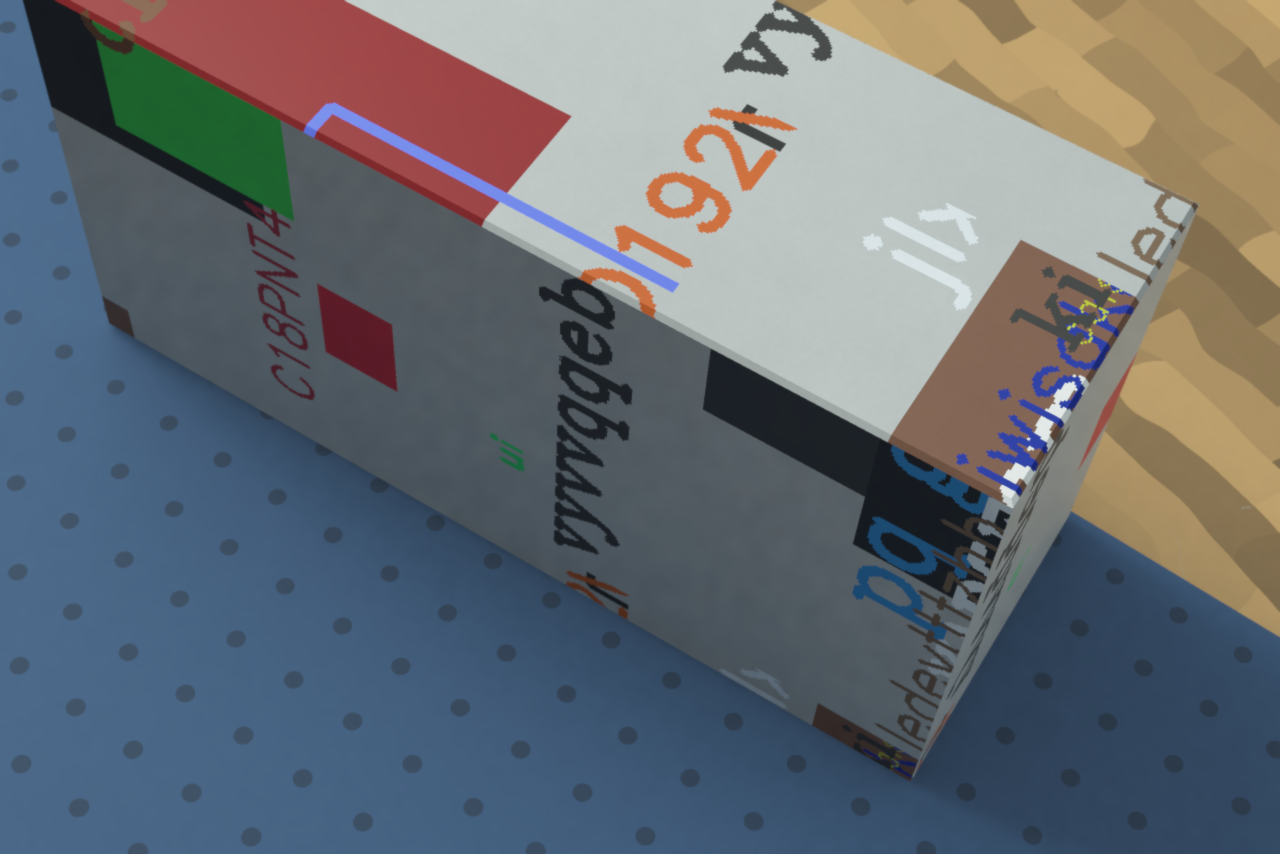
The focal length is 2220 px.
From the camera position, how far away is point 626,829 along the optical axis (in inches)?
14.47

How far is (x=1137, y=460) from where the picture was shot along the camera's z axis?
0.412 m

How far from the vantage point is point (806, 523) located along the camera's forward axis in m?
0.329

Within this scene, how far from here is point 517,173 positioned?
12.69 inches

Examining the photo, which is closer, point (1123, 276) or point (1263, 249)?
point (1123, 276)

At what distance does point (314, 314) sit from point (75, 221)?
0.086 meters

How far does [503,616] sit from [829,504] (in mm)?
86

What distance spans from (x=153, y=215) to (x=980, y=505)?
15.4cm

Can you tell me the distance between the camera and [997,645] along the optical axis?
0.389m

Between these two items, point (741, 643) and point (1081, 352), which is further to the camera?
point (741, 643)

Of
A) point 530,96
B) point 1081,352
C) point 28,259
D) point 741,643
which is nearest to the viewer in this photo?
point 1081,352

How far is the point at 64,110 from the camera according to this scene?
14.25 inches

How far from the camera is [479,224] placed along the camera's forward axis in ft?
1.043

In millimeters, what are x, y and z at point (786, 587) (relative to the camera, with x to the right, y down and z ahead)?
(23, 25, 347)

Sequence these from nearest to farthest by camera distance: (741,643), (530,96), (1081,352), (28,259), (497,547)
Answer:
1. (1081,352)
2. (530,96)
3. (741,643)
4. (497,547)
5. (28,259)

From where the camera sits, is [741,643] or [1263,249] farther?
[1263,249]

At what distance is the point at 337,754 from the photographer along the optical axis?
1.222 feet

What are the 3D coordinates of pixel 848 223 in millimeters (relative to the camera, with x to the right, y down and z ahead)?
(30, -29, 320)

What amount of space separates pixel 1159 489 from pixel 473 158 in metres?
0.155

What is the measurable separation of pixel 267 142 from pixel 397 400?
5.7 cm

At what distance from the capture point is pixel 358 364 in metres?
0.372

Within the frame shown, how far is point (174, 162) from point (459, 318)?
55 mm

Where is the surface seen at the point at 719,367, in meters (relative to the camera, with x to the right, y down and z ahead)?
(0.011, -0.008, 0.311)
